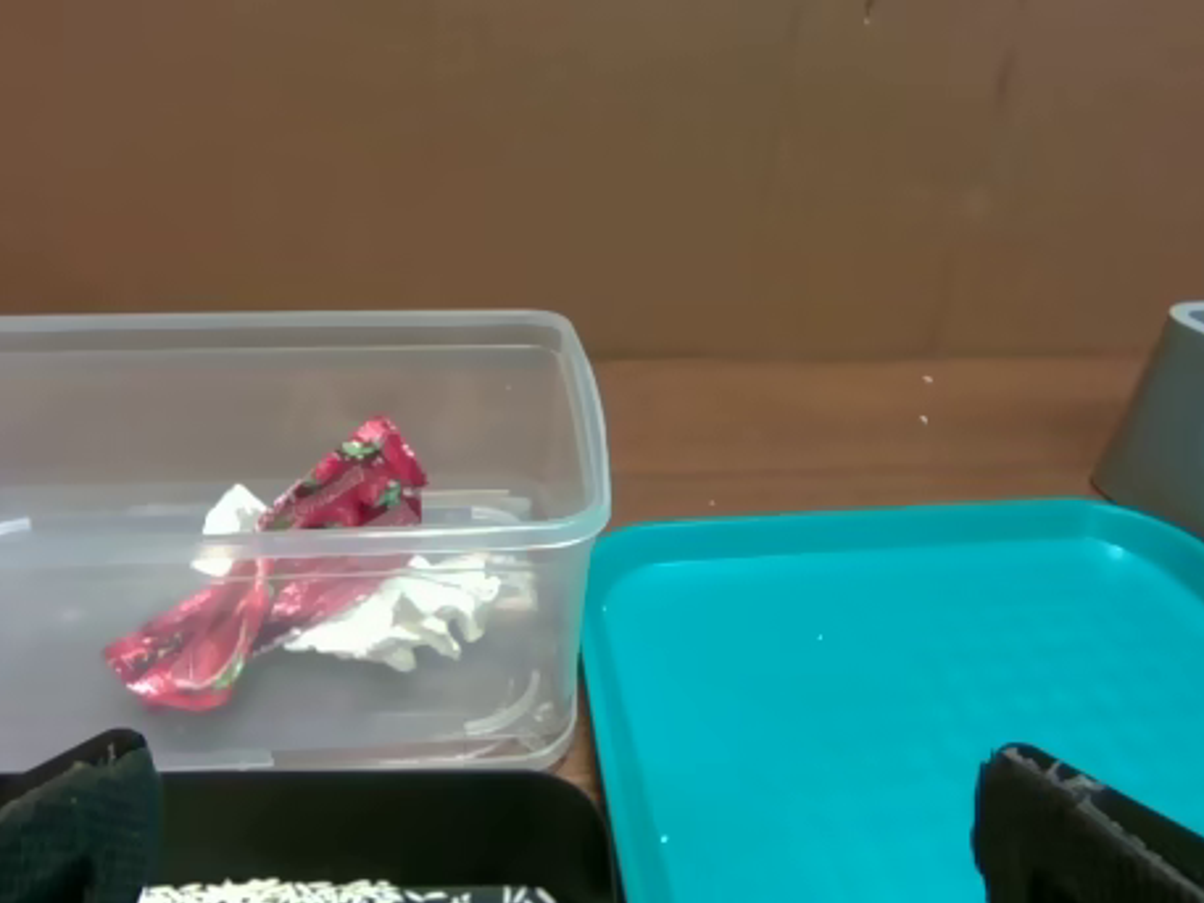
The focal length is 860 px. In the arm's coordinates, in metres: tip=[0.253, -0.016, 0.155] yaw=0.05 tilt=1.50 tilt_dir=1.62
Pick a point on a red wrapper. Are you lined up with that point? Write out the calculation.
Red wrapper: pixel (180, 659)
Spot straight below the gripper: below the image
Offset right in the image ~ -0.120 m
Offset up in the image ~ 0.138 m
Image right, in the arm's axes = (cos(yaw), sin(yaw)) = (cos(0.05), sin(0.05)) = (0.999, 0.050)
Image up, in the arm's axes = (-sin(yaw), cos(yaw)) = (-0.050, 0.999)
Move = offset right * image right + offset up * image up = -0.120 * (0.999, 0.050) + 0.138 * (-0.050, 0.999) = (-0.127, 0.132) m
Target = tip + move = (0.253, -0.016) + (-0.127, 0.132) = (0.126, 0.116) m
Distance to move = sqrt((-0.127)**2 + 0.132**2) = 0.183 m
Lined up (within 0.02 m)? 0.183 >= 0.02, so no
